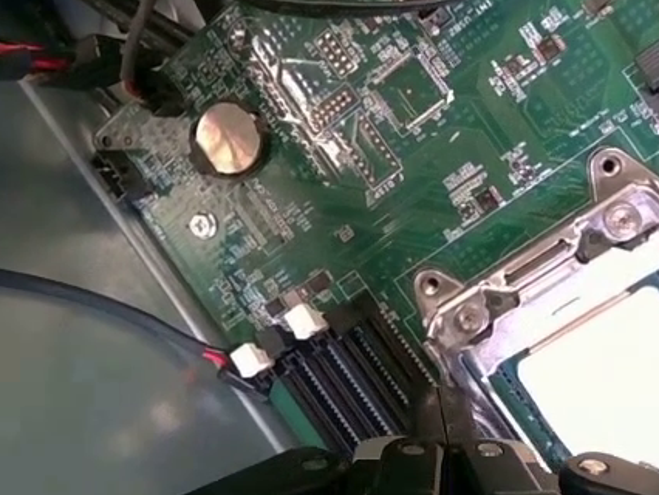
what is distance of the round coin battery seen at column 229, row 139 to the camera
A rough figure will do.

Approximately 7 in.

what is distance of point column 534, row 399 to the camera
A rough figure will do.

Approximately 6 in.

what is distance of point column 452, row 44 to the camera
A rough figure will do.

Approximately 6 in.

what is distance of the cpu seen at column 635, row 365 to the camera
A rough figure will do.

Approximately 6 in.

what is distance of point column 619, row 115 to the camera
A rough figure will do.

Approximately 6 in.

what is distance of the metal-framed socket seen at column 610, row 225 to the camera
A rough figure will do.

Approximately 6 in.

